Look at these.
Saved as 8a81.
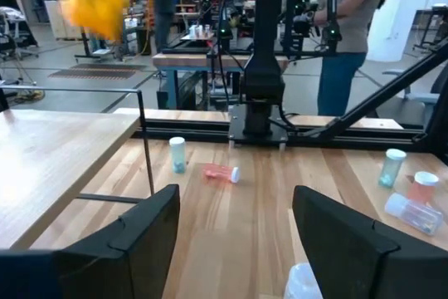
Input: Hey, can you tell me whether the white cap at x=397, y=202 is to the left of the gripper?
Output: no
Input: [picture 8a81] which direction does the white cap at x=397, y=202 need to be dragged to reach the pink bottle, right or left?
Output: left
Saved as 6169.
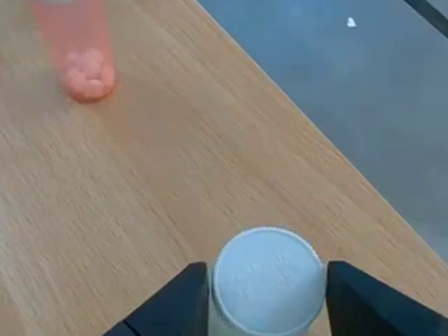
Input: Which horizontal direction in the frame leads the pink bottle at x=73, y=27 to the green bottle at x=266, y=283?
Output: right
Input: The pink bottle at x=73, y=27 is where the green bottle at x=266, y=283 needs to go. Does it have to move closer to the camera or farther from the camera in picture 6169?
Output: farther
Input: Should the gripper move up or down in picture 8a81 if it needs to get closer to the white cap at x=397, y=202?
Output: down
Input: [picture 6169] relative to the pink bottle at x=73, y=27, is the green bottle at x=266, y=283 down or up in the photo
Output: down
